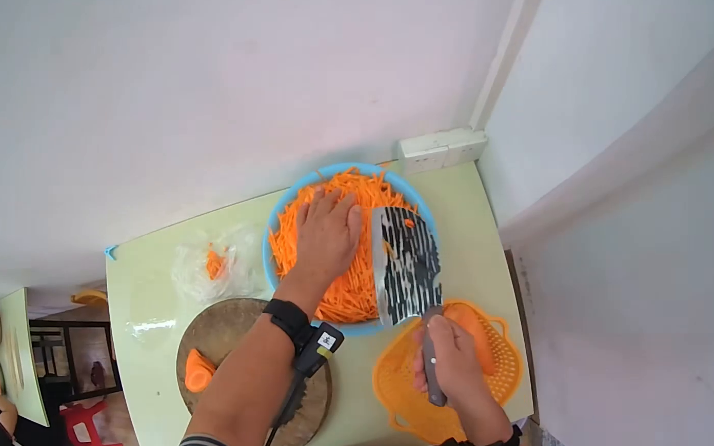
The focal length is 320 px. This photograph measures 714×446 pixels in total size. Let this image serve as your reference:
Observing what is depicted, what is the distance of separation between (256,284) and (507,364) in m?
0.493

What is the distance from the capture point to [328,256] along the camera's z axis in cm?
40.5

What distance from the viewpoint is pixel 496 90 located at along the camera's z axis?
0.427 meters

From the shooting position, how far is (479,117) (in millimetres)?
500

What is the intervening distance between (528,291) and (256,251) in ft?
3.067

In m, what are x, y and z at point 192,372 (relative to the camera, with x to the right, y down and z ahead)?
(-0.331, 0.297, 0.521)

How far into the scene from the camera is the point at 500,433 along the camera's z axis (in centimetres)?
27.8

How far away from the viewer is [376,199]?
502mm

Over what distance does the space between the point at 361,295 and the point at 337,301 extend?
0.120 feet

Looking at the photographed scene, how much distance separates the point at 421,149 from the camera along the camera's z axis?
1.830 ft

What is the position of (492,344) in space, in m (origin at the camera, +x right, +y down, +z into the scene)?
(0.242, 0.212, 0.495)

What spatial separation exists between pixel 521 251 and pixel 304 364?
948 mm

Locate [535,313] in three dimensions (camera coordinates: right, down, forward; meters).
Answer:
(0.630, 0.307, 0.950)

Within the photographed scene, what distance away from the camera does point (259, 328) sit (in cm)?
34.0

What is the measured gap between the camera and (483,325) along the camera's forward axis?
48.4 cm

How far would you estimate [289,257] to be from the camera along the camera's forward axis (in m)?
0.495
